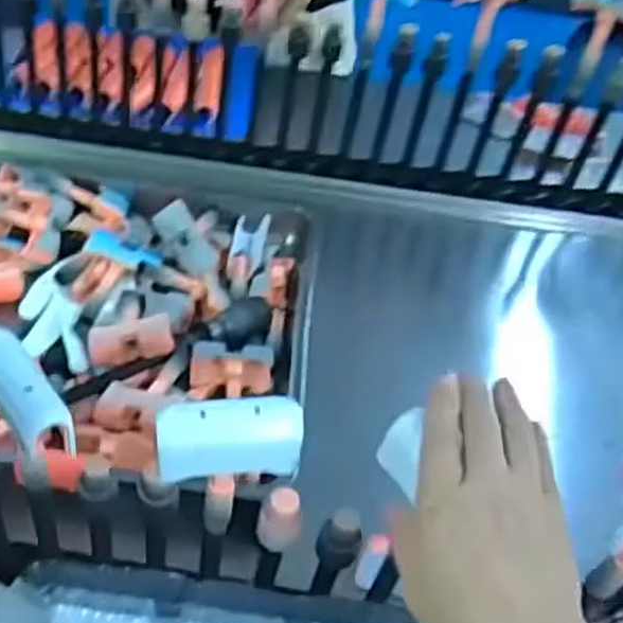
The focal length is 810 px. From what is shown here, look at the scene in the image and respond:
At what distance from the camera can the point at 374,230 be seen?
41.93 inches

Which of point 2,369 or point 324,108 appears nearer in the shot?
point 2,369

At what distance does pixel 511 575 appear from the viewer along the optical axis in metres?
0.355

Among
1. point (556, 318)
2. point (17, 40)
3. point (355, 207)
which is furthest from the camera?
point (556, 318)

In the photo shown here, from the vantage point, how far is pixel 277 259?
893 millimetres

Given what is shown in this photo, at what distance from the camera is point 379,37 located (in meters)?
0.917

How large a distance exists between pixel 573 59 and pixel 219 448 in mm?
686

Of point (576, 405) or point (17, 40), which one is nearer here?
point (17, 40)

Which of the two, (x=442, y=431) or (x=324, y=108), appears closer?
(x=442, y=431)

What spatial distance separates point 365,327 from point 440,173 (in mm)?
215

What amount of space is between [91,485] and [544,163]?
723 millimetres

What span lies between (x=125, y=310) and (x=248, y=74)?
0.327 meters

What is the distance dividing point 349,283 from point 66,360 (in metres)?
0.464

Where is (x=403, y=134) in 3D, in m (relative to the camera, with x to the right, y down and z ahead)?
(0.101, -0.201, 0.986)

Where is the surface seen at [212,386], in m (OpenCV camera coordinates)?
(-0.091, 0.069, 0.734)

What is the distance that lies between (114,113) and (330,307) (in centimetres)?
36.8

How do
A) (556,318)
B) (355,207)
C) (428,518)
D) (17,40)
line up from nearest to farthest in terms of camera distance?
(428,518)
(17,40)
(355,207)
(556,318)

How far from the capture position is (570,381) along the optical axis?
3.934ft

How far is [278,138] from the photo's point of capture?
99.0cm

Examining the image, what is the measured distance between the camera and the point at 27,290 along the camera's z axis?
0.777 m

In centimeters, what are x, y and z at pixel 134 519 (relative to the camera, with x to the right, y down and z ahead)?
(-11.6, 13.7, 51.2)

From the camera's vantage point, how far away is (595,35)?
90.1 cm

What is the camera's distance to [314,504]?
42.93 inches
